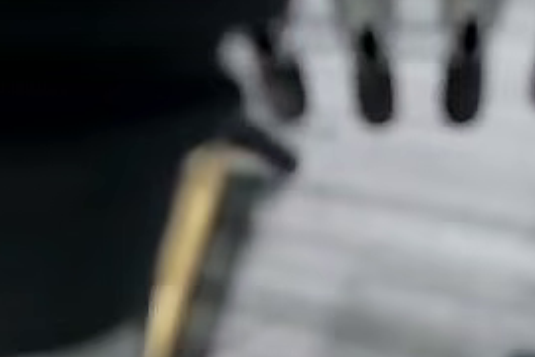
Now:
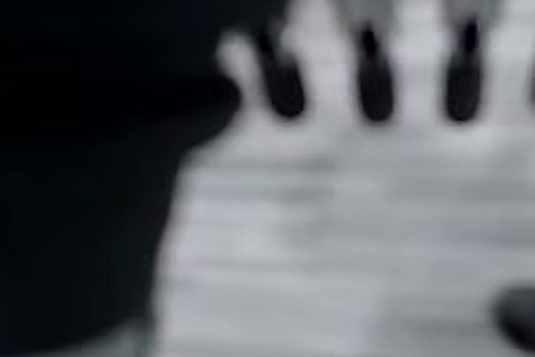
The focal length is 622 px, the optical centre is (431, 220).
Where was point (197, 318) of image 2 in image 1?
[321, 164]
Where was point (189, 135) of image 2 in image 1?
on the gripper
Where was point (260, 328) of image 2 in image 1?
[386, 179]
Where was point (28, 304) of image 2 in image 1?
on the gripper
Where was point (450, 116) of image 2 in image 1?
on the gripper
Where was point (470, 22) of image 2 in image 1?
on the gripper
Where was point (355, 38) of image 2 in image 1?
on the gripper
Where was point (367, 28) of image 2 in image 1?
on the gripper
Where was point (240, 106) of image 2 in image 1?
on the gripper
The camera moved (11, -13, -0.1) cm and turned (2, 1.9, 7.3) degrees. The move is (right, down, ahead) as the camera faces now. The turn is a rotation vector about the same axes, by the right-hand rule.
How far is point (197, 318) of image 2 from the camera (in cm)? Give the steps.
Match in image 1: (321, 164)
Lens distortion: small
Without the rotation = (321, 164) rotated by (-2, -1.9, -7.3) degrees = (295, 201)
Shift in y = 201 - 318 = -117 px
Pixels from centre = 201 - 220 = -19 px
Depth = (focal length * move down - pixels from centre * move ahead) / shift = (622 * (-13) - (-19) * (-0.1)) / (-117) = (-8086 - 1.9) / (-117) = -8087.9 / (-117) = 69.1 cm
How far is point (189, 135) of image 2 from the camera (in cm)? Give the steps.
Match in image 1: it moves with the camera, so can't triangulate
Depth ~ 8.2 cm
